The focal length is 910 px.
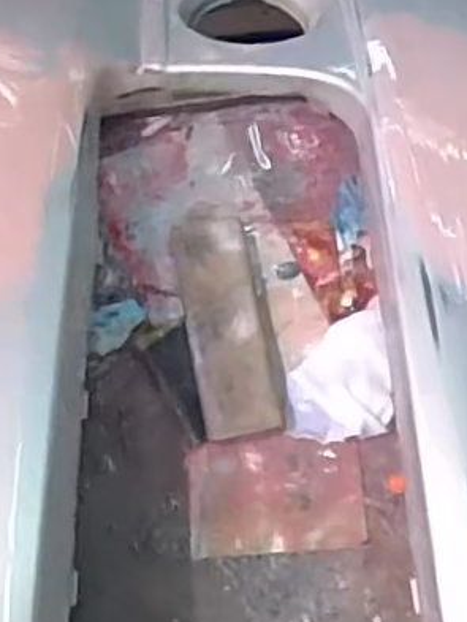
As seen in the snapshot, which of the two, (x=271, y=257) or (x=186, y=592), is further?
(x=271, y=257)

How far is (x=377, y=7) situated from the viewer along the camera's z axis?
0.651 meters

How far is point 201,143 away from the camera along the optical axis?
0.626 meters

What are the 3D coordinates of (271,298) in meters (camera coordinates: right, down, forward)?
(0.025, -0.008, 0.595)

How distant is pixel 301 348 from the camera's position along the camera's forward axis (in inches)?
23.17

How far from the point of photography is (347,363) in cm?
56.2

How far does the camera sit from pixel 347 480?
22.03 inches

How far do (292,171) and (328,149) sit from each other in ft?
0.095

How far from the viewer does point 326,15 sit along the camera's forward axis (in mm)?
652

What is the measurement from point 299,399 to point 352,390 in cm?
3.3

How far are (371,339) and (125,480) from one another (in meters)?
0.173

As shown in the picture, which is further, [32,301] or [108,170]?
[108,170]

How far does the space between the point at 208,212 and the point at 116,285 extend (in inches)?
3.10

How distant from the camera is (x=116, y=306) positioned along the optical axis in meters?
0.579

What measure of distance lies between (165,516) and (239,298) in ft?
0.458

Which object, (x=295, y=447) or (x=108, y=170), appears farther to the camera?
(x=108, y=170)

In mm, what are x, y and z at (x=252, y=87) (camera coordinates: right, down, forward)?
(13, -152, 614)

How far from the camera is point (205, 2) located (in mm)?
705

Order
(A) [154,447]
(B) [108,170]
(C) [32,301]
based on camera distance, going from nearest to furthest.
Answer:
(C) [32,301] → (A) [154,447] → (B) [108,170]

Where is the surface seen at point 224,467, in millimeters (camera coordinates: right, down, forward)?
(-6, 95, 566)

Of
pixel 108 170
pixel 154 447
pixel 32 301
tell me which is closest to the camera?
pixel 32 301

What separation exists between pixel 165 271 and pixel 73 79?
13.7 centimetres

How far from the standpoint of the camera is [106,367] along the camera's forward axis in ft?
1.894
